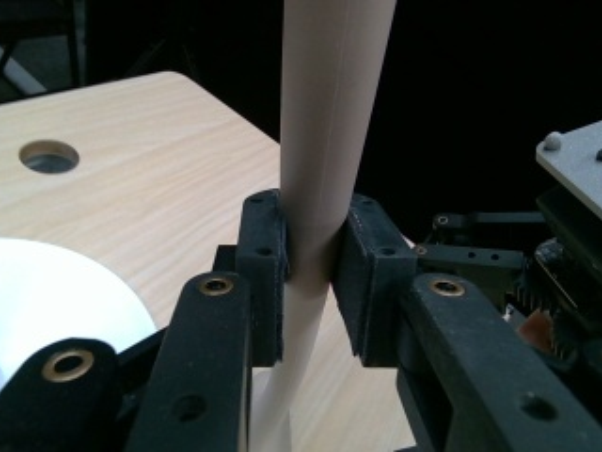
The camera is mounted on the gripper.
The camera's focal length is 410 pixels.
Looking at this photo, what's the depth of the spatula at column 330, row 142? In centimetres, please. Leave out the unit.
8.2

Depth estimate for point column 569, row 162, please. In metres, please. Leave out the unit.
0.154

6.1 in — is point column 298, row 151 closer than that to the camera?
yes

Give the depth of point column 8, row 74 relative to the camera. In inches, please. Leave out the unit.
54.5

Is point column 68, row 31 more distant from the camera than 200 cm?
no

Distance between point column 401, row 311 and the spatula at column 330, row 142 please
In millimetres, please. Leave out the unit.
36

